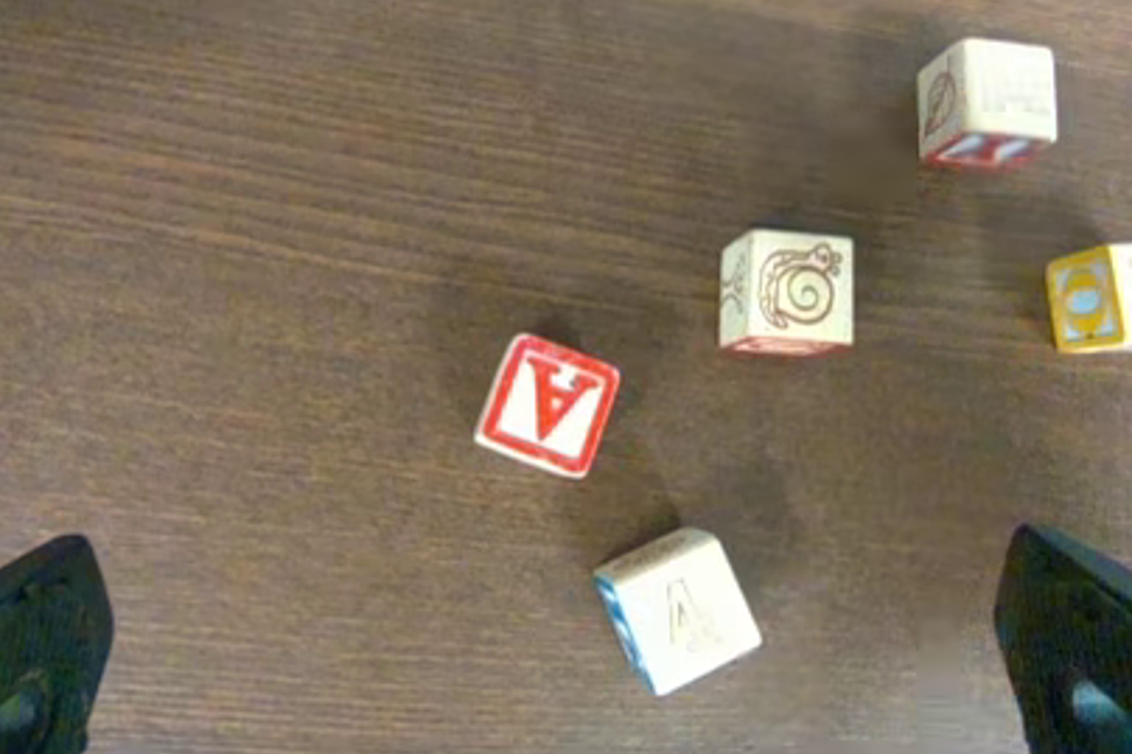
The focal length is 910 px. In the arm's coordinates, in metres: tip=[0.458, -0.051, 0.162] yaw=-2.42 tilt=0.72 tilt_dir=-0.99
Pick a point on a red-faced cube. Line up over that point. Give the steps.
Red-faced cube: pixel (553, 388)
Spot straight below the gripper: (477, 525)
Error right in the image ≈ 0.018 m
Error up in the image ≈ 0.037 m
Image right, in the arm's axes = (cos(yaw), sin(yaw)) = (cos(-2.42), sin(-2.42)) = (-0.751, -0.661)
Image up, in the arm's axes = (-sin(yaw), cos(yaw)) = (0.661, -0.751)
Move = error right × image right + error up × image up = 0.018 × (-0.751, -0.661) + 0.037 × (0.661, -0.751) = (0.011, -0.040) m
New position = tip + move = (0.458, -0.051) + (0.011, -0.040) = (0.469, -0.091) m
Length of the move = √(0.011² + (-0.040)²) = 0.041 m
Already lined up (within 0.02 m)? 0.041 ≥ 0.02, so no
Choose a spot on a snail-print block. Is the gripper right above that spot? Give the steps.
Snail-print block: pixel (785, 270)
Spot straight below the gripper: (477, 525)
Error right in the image ≈ 0.083 m
Error up in the image ≈ 0.072 m
Image right, in the arm's axes = (cos(yaw), sin(yaw)) = (cos(-2.42), sin(-2.42)) = (-0.751, -0.661)
Image up, in the arm's axes = (-sin(yaw), cos(yaw)) = (0.661, -0.751)
Move = error right × image right + error up × image up = 0.083 × (-0.751, -0.661) + 0.072 × (0.661, -0.751) = (-0.015, -0.109) m
New position = tip + move = (0.458, -0.051) + (-0.015, -0.109) = (0.443, -0.160) m
Length of the move = √((-0.015)² + (-0.109)²) = 0.110 m
Lined up (within 0.02 m)? 0.110 ≥ 0.02, so no
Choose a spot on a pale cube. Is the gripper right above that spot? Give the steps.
Pale cube: pixel (673, 595)
Spot straight below the gripper: (477, 525)
Error right in the image ≈ 0.050 m
Error up in the image ≈ -0.016 m
Image right, in the arm's axes = (cos(yaw), sin(yaw)) = (cos(-2.42), sin(-2.42)) = (-0.751, -0.661)
Image up, in the arm's axes = (-sin(yaw), cos(yaw)) = (0.661, -0.751)
Move = error right × image right + error up × image up = 0.050 × (-0.751, -0.661) + (-0.016) × (0.661, -0.751) = (-0.048, -0.021) m
New position = tip + move = (0.458, -0.051) + (-0.048, -0.021) = (0.410, -0.072) m
Length of the move = √((-0.048)² + (-0.021)²) = 0.052 m
Lined up (within 0.02 m)? 0.052 ≥ 0.02, so no
